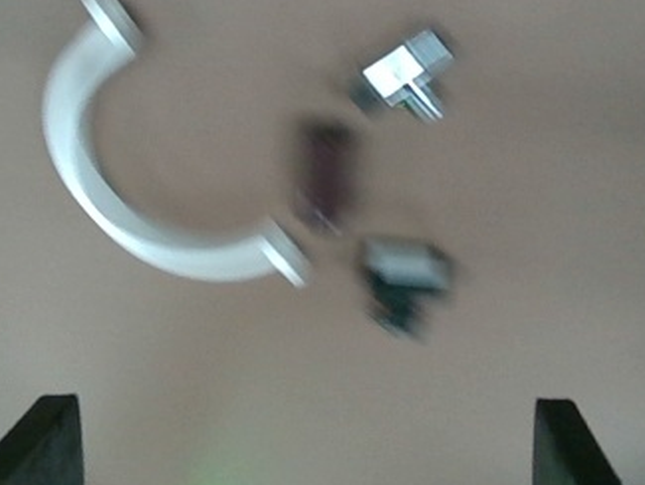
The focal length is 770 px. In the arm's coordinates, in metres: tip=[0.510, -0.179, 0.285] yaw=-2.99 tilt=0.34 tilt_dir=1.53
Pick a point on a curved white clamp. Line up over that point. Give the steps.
Curved white clamp: pixel (108, 42)
Going straight down, the gripper lands at: (368, 45)
Offset right in the image ≈ -0.144 m
Offset up in the image ≈ 0.007 m
Image right, in the arm's axes = (cos(yaw), sin(yaw)) = (cos(-2.99), sin(-2.99)) = (-0.989, -0.151)
Image up, in the arm's axes = (-sin(yaw), cos(yaw)) = (0.151, -0.989)
Move = offset right * image right + offset up * image up = -0.144 * (-0.989, -0.151) + 0.007 * (0.151, -0.989) = (0.143, 0.015) m
Target = tip + move = (0.510, -0.179) + (0.143, 0.015) = (0.653, -0.164) m
Length of the move = sqrt(0.143^2 + 0.015^2) = 0.144 m
Already lined up (within 0.02 m)? 0.144 >= 0.02, so no
